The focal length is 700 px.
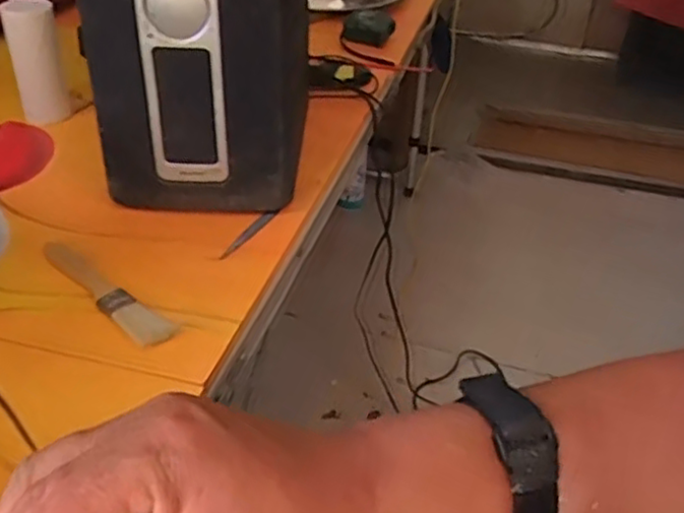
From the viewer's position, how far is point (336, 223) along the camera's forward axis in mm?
1425

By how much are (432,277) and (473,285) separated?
0.100 meters

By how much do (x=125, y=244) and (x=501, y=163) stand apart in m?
1.383

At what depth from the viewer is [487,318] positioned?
5.459 ft

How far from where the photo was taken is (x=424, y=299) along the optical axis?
164.7 cm

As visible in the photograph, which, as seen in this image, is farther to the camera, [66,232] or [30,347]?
[66,232]

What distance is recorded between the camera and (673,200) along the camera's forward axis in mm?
1654

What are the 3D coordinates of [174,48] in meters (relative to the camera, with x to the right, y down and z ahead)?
(-0.129, -0.160, 0.528)

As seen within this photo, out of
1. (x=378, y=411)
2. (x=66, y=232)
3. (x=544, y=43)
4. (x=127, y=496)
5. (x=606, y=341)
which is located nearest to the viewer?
(x=127, y=496)

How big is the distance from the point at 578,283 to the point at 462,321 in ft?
0.958

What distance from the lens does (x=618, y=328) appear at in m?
1.648

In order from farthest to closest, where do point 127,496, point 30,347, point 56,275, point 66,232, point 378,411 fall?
point 378,411 → point 66,232 → point 56,275 → point 30,347 → point 127,496

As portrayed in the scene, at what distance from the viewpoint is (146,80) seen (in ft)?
1.797

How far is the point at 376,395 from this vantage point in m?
1.168

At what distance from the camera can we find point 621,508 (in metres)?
0.290

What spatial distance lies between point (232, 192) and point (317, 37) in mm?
474

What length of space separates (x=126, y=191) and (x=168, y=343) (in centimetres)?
18.9

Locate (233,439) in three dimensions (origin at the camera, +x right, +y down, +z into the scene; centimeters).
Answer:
(-3.7, 6.1, 23.9)

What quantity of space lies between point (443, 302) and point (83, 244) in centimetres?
118.4

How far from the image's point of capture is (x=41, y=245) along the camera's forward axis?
1.860 feet

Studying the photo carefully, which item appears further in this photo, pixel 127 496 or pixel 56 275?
pixel 56 275

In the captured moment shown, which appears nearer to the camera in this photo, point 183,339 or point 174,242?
point 183,339

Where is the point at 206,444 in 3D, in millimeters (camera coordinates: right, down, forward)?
(-44, 62, 234)
